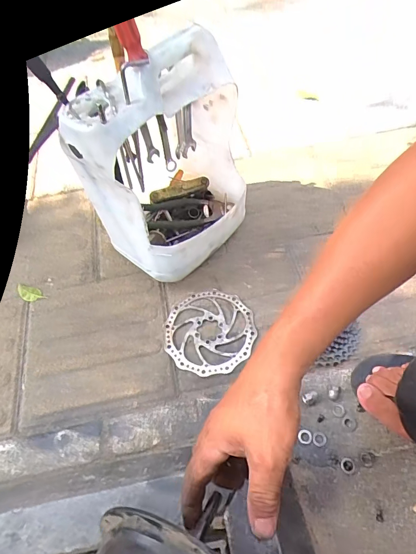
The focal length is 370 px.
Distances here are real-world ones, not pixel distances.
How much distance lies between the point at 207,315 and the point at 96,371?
200 millimetres

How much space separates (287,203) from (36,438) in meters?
0.596

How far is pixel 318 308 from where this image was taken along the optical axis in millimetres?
311

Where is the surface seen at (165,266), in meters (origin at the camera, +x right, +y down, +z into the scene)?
(-0.068, -0.017, 0.598)

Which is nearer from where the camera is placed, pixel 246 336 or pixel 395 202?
pixel 395 202

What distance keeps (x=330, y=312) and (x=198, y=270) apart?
0.387 meters

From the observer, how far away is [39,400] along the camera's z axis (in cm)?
57.1

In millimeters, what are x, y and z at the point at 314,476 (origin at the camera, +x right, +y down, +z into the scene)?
(144, 270, 504)

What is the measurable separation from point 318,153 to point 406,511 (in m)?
0.649

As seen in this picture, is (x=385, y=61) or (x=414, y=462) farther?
(x=385, y=61)

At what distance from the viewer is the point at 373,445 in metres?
0.516

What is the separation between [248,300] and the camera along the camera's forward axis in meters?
0.645

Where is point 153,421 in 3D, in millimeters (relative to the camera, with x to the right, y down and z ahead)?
(-80, 212, 549)

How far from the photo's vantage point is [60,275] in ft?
2.262

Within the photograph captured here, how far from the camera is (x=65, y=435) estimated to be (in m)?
0.546

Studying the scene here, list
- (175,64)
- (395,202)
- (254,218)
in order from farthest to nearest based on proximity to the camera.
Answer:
(254,218)
(175,64)
(395,202)

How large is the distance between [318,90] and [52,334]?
32.22 inches

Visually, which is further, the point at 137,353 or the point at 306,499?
the point at 137,353

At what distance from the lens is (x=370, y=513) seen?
478 mm

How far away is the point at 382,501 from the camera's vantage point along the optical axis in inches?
19.02

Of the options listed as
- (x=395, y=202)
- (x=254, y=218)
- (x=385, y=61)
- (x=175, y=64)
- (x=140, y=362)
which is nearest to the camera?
(x=395, y=202)

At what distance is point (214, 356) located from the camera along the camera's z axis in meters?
0.594

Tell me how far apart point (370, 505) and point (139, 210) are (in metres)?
0.496
